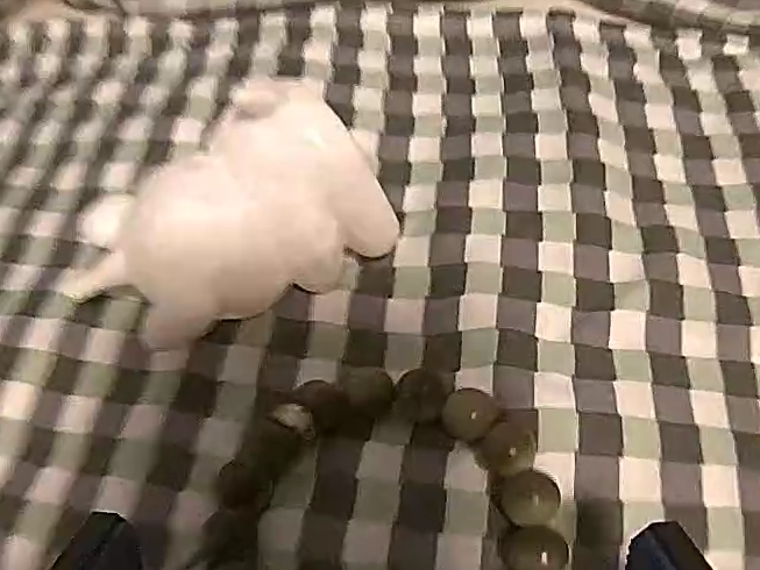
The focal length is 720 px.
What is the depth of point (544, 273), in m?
0.18
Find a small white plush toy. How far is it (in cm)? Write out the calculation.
Position in the image: (249, 237)
Opposite edges: (148, 303), (355, 138)
Apparent size = sqrt((355 - 148)^2 + (303 - 138)^2) = 265 px
Actual size: about 6.1 cm
Distance from the camera = focal length * actual size / apparent size = 720 * 6.1 / 265 = 16.6 cm
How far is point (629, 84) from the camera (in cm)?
21.6
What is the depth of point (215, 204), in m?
0.16
